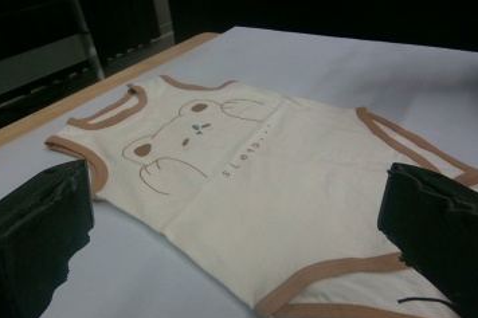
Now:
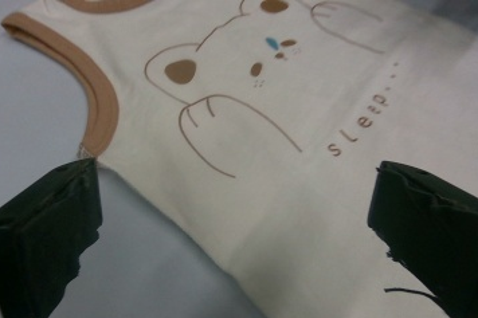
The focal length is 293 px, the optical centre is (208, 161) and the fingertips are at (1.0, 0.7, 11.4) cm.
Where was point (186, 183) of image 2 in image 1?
[142, 200]
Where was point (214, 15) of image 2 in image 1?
[163, 118]
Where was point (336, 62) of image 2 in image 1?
[232, 130]
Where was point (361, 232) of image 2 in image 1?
[239, 211]
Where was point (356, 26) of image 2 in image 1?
[247, 110]
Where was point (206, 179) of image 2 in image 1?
[153, 196]
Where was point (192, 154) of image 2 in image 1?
[146, 187]
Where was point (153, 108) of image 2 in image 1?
[126, 169]
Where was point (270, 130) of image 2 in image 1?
[190, 170]
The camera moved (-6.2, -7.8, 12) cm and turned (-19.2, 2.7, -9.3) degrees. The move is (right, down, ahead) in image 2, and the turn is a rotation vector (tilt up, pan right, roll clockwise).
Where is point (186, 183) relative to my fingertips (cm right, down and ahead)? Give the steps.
Same point in image 1: (142, 200)
Lens distortion: small
Without the rotation = (142, 200) rotated by (19.2, -2.7, 9.3) degrees = (128, 88)
Shift in y = 88 − 183 = -95 px
Pixels from centre = 88 − 161 = -73 px
Depth = (focal length × move down − pixels from centre × move ahead) / shift = (293 × (-7.8) − (-73) × 12) / (-95) = (-2285.4 − (-876)) / (-95) = -1409.4 / (-95) = 14.8 cm
Right of the camera = (x − centre x) × depth / focal length = (186 − 208) × 14.8 / 293 = -1.1 cm
Down from the camera = (y − centre y) × depth / focal length = (183 − 161) × 14.8 / 293 = 1.1 cm
From the fingertips = (right, down, depth) − fingertips = (-1.1, 1.1, 14.8) − (1.0, 0.7, 11.4) = (-2.1, 0.4, 3.4) cm
If I closed now, would that point be between the fingertips? no
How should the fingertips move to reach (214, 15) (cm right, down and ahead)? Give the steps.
Same point in image 1: (163, 118)
Lens distortion: small
Without the rotation = (163, 118) rotated by (19.2, -2.7, 9.3) degrees = (160, -2)
Shift in x = 160 − 214 = -54 px
Pixels from centre = 160 − 208 = -48 px
Depth = (focal length × move right − pixels from centre × move ahead) / shift = (293 × (-6.2) − (-48) × 12) / (-54) = (-1816.6 − (-576)) / (-54) = -1240.6 / (-54) = 23.0 cm
Right of the camera = (x − centre x) × depth / focal length = (214 − 208) × 23.0 / 293 = 0.5 cm
Down from the camera = (y − centre y) × depth / focal length = (15 − 161) × 23.0 / 293 = -11.5 cm
From the fingertips = (right, down, depth) − fingertips = (0.5, -11.5, 23.0) − (1.0, 0.7, 11.4) = (-0.5, -12.2, 11.6) cm
If I closed now, would that point be between the fingertips? no
